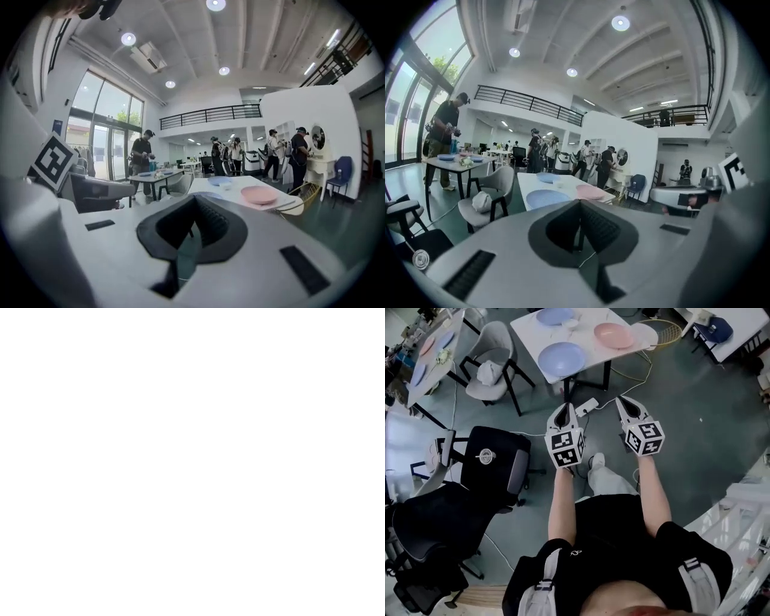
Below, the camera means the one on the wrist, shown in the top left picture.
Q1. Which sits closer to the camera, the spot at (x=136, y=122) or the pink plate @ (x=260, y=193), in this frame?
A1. the pink plate @ (x=260, y=193)

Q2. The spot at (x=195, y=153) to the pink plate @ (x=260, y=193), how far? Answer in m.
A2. 7.66 m

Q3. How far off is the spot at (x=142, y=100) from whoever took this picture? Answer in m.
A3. 4.42 m

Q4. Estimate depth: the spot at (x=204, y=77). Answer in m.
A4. 4.82 m

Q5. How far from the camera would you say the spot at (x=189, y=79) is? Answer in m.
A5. 4.90 m

